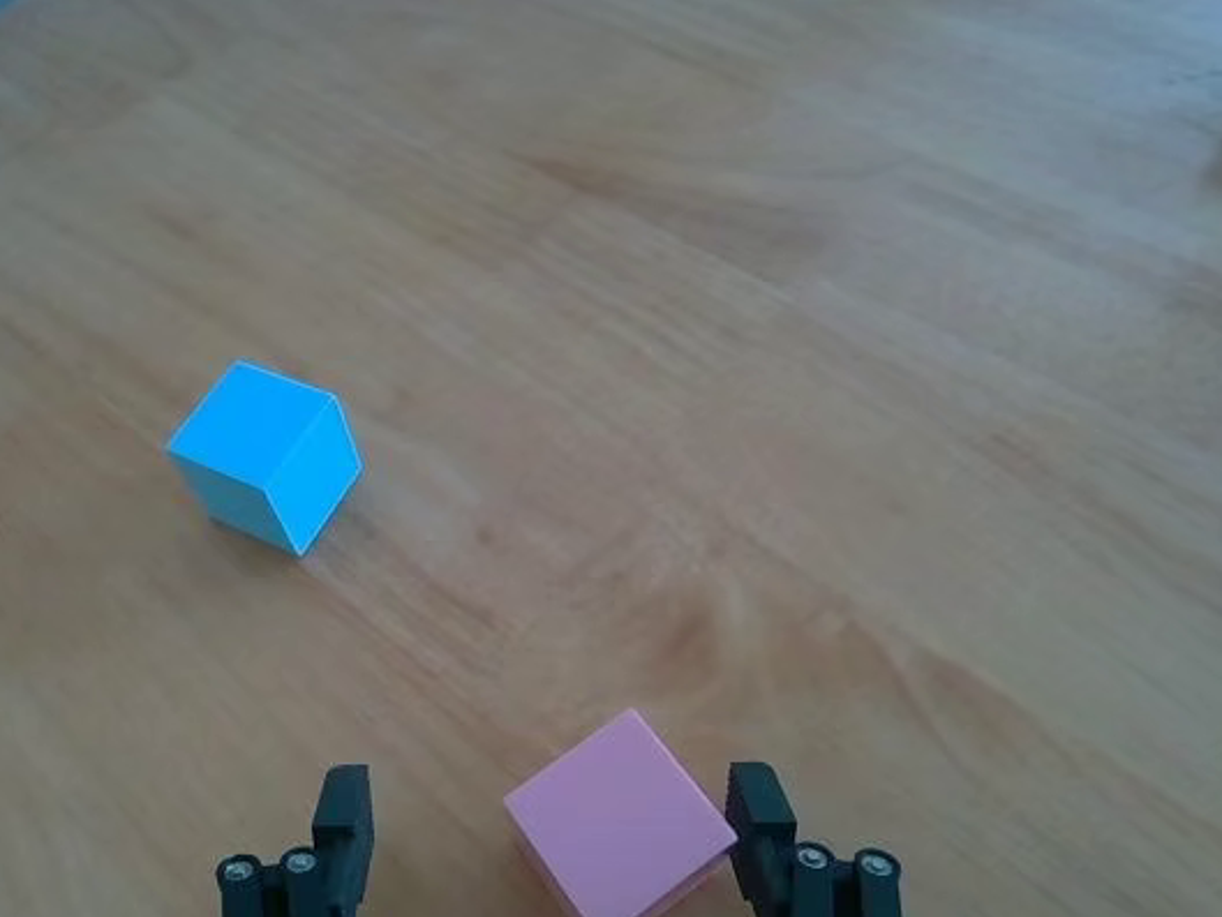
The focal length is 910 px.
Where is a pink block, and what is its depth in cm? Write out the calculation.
Pixel: (624, 835)
Edges: (565, 753), (671, 902)
Size in the image = √((671 − 565)² + (902 − 753)²) = 183 px
Actual size ≈ 3.1 cm
Distance from the camera = focal length × actual size / size in the image = 910 × 3.1 / 183 = 15.4 cm
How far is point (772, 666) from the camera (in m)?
0.20
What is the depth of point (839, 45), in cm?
31.8
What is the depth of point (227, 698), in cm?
21.2
